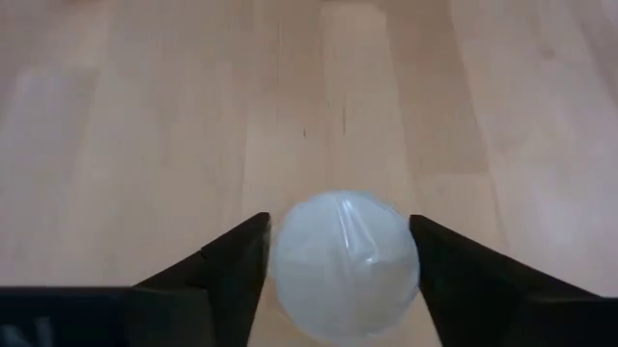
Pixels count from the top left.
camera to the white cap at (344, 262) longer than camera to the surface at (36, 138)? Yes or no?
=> No.
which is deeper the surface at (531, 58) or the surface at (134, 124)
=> The surface at (531, 58).
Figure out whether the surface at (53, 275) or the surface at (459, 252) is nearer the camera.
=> The surface at (459, 252).
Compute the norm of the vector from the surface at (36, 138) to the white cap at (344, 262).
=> 18.0 cm.
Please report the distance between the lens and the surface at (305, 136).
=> 17.3 cm.
